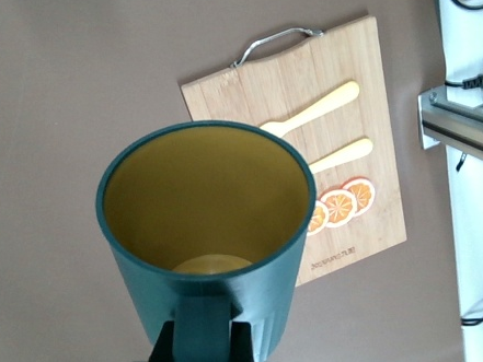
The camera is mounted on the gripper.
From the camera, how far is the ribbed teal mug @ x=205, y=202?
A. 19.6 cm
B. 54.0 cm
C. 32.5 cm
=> A
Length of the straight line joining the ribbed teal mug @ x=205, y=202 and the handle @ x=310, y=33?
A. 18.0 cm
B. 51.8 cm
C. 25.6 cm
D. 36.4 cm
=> D
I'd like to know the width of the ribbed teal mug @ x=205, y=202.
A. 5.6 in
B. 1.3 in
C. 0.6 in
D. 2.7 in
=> D
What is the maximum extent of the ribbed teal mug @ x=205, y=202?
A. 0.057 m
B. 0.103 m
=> B
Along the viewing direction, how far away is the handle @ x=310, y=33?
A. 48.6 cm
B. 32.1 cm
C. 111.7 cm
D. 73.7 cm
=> A
